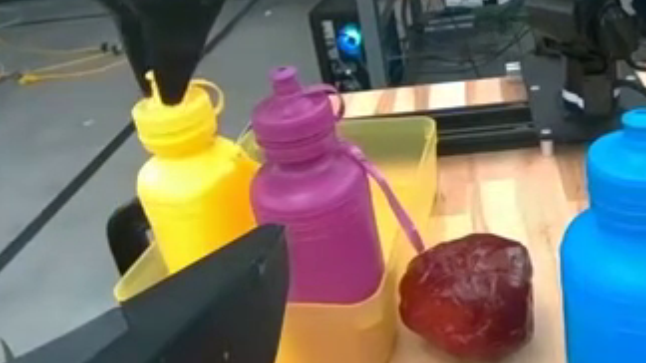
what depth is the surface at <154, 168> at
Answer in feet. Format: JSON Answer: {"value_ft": 1.4}
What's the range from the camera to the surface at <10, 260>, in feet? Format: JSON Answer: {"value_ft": 7.9}
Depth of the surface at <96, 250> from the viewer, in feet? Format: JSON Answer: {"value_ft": 7.7}
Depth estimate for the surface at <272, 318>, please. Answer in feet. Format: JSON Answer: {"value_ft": 0.3}
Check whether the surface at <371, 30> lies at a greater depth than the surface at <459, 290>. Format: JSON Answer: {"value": true}
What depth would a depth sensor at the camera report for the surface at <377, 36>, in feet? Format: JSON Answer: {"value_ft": 6.4}
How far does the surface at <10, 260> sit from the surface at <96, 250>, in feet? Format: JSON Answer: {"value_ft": 1.0}
